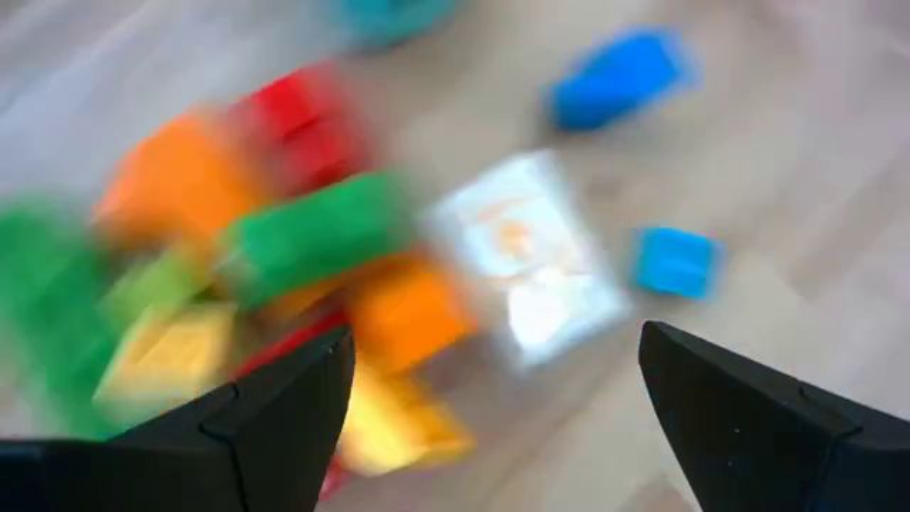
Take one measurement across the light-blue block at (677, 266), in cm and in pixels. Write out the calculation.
Physical size ≈ 3.1 cm
Edge pixels: (673, 293), (683, 232)
Apparent size = √((683 − 673)² + (293 − 232)²) = 62 px
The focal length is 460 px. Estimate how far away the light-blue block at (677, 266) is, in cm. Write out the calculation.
Depth = focal length × physical size ÷ apparent size = 460 × 3.1 ÷ 62 = 23.0 cm
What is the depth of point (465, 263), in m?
0.217
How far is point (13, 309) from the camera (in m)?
0.171
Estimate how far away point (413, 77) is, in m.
0.235
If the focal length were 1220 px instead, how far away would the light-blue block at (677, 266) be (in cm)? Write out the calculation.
Depth = focal length × physical size ÷ apparent size = 1220 × 3.1 ÷ 62 = 61.0 cm
